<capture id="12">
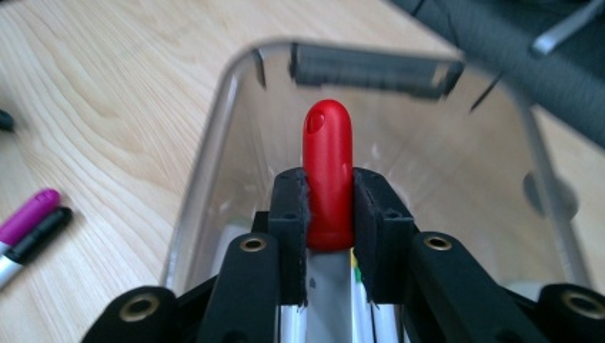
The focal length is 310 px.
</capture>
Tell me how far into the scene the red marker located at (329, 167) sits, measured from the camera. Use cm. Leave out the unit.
11.2
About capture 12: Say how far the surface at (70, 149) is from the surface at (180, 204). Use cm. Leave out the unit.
11.8
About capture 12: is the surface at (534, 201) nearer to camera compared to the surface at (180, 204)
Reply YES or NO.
YES
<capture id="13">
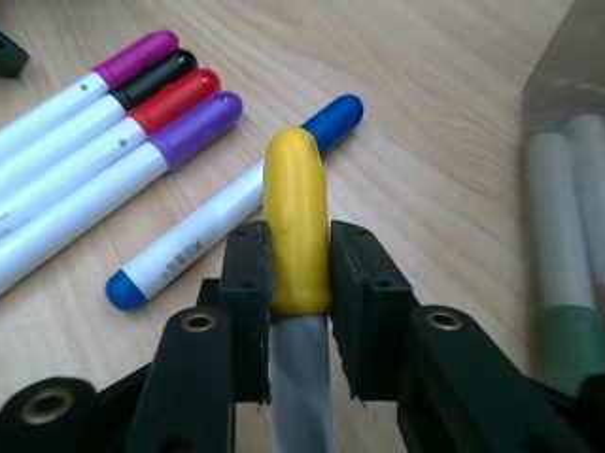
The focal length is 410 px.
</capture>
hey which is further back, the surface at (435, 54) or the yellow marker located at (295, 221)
surface at (435, 54)
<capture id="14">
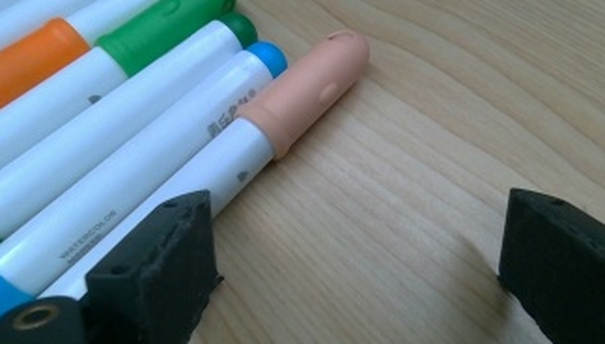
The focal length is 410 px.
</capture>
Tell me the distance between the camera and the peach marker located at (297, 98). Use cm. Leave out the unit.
11.7
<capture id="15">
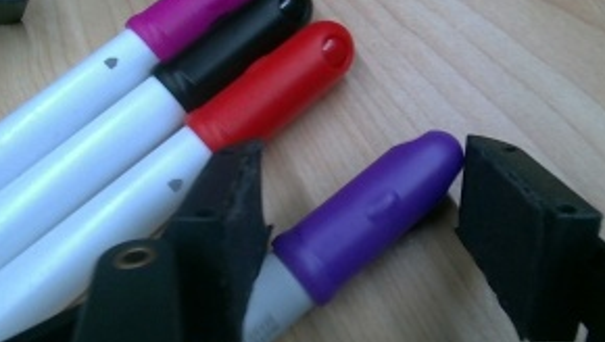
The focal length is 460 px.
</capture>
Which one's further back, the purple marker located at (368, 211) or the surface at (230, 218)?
purple marker located at (368, 211)
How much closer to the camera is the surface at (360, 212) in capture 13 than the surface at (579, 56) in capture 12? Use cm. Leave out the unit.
112.6
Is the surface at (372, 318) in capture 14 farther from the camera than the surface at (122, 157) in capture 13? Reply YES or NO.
NO
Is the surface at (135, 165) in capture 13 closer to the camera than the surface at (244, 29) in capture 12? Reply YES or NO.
YES
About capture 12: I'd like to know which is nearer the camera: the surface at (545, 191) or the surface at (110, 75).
surface at (545, 191)
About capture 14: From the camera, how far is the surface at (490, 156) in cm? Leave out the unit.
12.0
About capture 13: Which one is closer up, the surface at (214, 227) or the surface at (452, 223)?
surface at (214, 227)
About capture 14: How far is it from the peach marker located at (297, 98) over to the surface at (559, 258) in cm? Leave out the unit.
7.6
